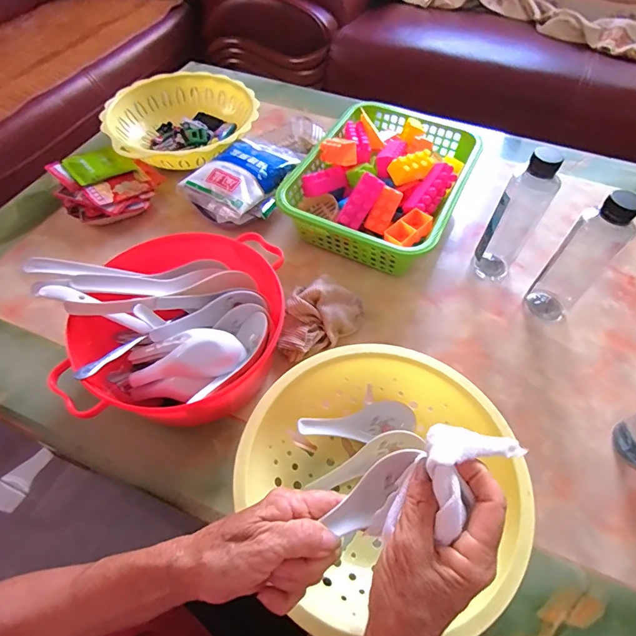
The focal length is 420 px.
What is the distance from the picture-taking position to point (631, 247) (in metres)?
0.613

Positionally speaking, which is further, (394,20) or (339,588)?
(394,20)

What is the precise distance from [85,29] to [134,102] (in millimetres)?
737

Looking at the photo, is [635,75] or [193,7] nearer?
[635,75]

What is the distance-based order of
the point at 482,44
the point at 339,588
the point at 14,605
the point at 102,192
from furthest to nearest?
1. the point at 482,44
2. the point at 102,192
3. the point at 339,588
4. the point at 14,605

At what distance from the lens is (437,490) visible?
0.263 metres

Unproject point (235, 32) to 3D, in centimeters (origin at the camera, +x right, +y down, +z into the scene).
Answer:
(-26.1, -90.1, 131.1)

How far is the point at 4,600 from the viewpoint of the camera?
0.282 metres

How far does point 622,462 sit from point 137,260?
57.1cm

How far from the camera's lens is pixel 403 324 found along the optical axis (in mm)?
531

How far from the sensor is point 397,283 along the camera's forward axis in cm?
57.4

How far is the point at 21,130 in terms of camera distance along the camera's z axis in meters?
0.972

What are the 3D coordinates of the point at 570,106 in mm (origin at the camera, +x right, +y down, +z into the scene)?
(662, -554, 1090)

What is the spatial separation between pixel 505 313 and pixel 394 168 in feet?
0.802

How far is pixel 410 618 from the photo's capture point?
24.0 cm

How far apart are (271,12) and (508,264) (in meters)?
1.144

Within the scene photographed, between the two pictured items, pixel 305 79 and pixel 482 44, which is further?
pixel 305 79

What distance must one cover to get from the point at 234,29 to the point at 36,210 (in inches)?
39.45

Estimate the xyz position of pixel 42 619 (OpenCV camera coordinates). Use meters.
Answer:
(-0.181, 0.197, 0.272)

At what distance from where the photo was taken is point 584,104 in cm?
107.7

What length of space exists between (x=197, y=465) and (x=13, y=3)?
1.622 metres

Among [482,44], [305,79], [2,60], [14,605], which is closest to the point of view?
[14,605]

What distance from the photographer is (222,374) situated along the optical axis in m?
0.417
